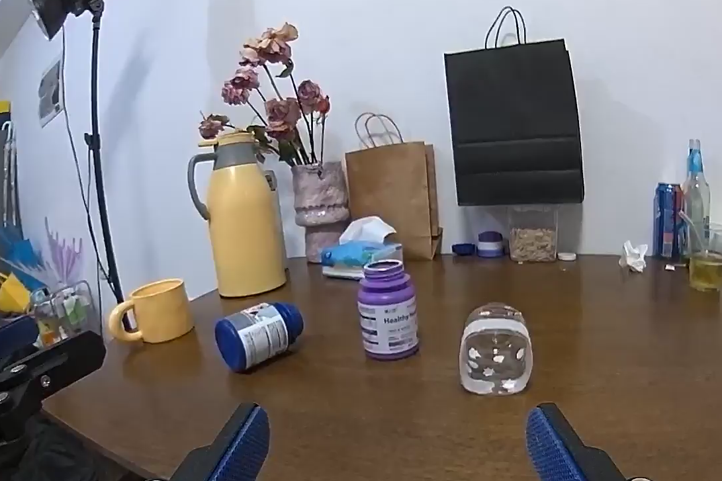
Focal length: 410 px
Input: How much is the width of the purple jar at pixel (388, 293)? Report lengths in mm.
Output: 61 mm.
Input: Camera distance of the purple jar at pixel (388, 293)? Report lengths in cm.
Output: 41.8 cm.
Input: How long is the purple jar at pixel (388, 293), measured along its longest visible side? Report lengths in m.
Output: 0.105 m.
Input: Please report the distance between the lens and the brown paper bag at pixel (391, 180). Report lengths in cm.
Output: 89.2 cm.
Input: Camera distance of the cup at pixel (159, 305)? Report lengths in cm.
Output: 52.6 cm.
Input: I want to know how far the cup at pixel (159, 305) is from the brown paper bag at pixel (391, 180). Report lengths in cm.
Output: 56.6 cm.
